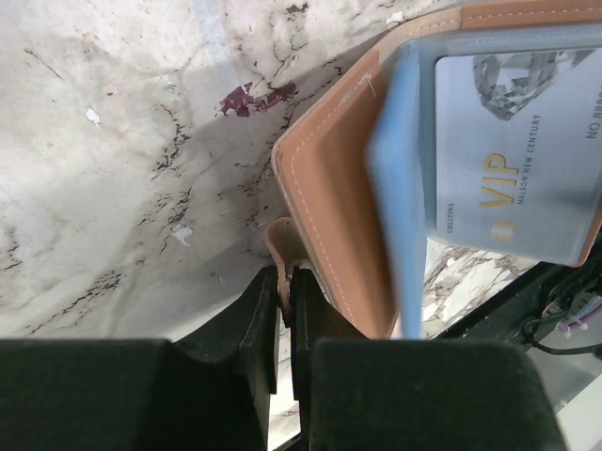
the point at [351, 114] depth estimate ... 11.6 centimetres.
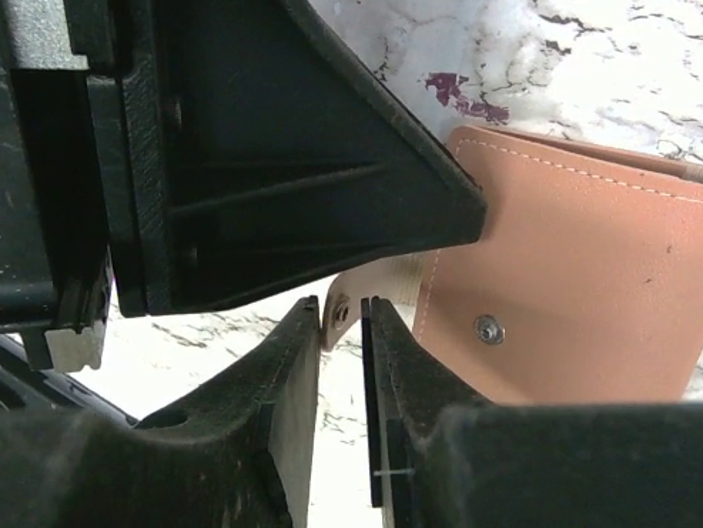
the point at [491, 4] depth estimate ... 14.2 centimetres.
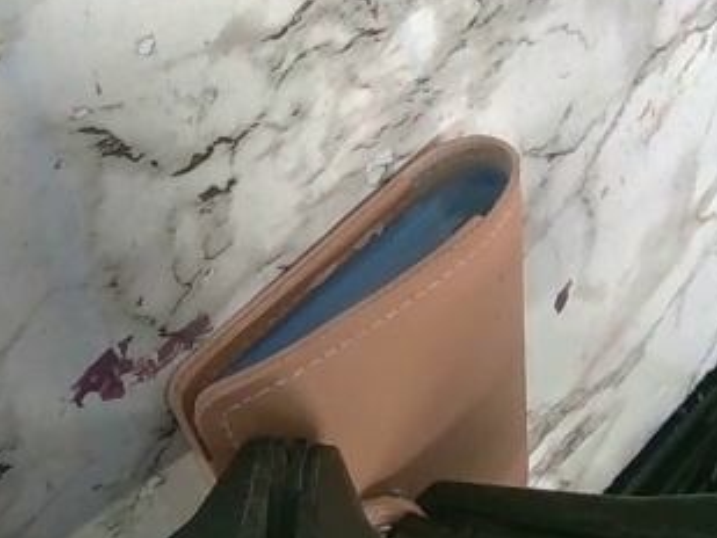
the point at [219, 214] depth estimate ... 13.6 centimetres.
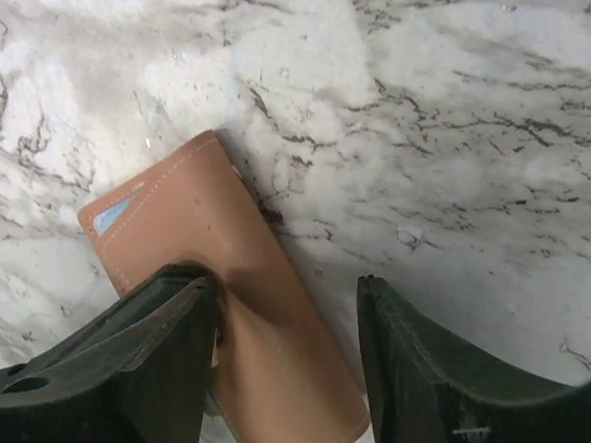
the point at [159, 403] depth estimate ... 9.4 centimetres.
